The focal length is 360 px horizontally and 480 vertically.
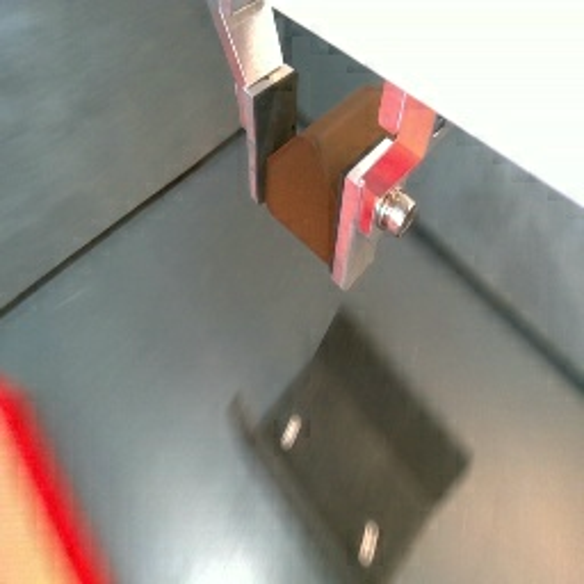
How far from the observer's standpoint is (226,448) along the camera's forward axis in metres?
0.27

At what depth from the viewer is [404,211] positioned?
0.10 m

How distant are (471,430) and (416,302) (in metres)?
0.09

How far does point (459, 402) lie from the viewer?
285 millimetres

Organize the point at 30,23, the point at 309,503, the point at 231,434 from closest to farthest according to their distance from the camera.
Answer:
the point at 309,503
the point at 231,434
the point at 30,23

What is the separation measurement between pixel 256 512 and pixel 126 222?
0.24 m

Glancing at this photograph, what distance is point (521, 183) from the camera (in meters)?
0.30

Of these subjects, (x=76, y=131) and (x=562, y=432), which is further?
(x=76, y=131)

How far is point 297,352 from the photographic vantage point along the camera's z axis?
0.993ft

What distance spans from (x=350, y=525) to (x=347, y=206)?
19.5cm

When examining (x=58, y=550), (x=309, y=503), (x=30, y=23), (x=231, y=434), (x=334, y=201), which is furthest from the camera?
(x=30, y=23)

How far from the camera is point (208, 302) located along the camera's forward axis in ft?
1.06

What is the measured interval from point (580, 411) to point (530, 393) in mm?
37

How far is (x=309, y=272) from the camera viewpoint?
0.34 m

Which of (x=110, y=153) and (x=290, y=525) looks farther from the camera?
(x=110, y=153)

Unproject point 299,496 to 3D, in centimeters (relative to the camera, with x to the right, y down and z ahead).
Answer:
(1.0, 10.7, 25.1)

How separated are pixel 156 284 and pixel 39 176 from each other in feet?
0.40

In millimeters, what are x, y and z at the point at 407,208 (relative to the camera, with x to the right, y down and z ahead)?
(35, -19, 103)

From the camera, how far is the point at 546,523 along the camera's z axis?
251mm

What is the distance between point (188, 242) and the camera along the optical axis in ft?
1.14

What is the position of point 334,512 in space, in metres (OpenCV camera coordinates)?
(0.034, 0.113, 0.247)

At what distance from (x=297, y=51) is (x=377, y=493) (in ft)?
1.17

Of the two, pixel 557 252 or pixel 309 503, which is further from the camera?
pixel 557 252
